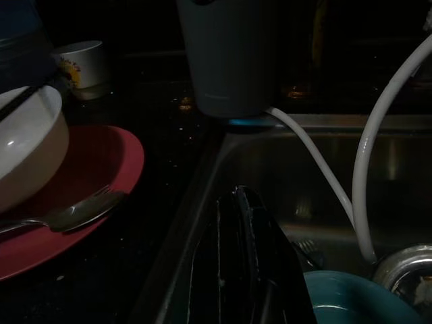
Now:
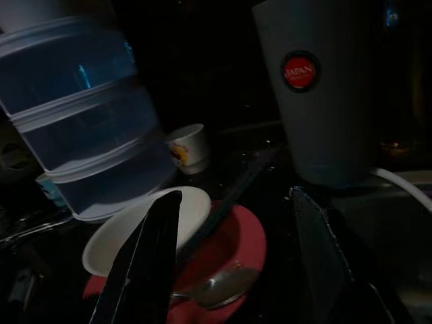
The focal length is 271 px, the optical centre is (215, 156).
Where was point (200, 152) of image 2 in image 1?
[96, 74]
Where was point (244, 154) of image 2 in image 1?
[149, 85]
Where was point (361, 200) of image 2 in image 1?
[254, 138]
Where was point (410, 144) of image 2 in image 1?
[305, 87]
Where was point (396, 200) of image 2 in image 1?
[284, 140]
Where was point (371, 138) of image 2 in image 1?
[270, 74]
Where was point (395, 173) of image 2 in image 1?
[287, 114]
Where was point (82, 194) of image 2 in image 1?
out of view
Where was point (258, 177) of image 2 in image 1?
[157, 108]
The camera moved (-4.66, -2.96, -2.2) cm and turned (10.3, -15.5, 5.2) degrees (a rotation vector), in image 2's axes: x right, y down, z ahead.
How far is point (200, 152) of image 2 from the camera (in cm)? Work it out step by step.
Same point in image 1: (96, 74)
Lens distortion: small
With the camera's turn undone = (96, 74) rotated by (-10.3, 15.5, -5.2) degrees = (174, 136)
Disparity in x = 174 - 200 = -26 px
Pixels from centre = 174 - 215 = -41 px
Depth = (focal length * move right - pixels from centre * move ahead) / disparity = (271 * (-4.66) - (-41) * (-2.2)) / (-26) = (-1262.86 - 90.2) / (-26) = -1353.06 / (-26) = 52.0 cm
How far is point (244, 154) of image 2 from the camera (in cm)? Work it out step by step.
Same point in image 1: (149, 85)
Lens distortion: small
With the camera's turn undone = (149, 85) rotated by (-10.3, 15.5, -5.2) degrees = (221, 139)
Disparity in x = 221 - 244 = -23 px
Pixels from centre = 221 - 215 = 6 px
Depth = (focal length * move right - pixels from centre * move ahead) / disparity = (271 * (-4.66) - 6 * (-2.2)) / (-23) = (-1262.86 - (-13.2)) / (-23) = -1249.66 / (-23) = 54.3 cm
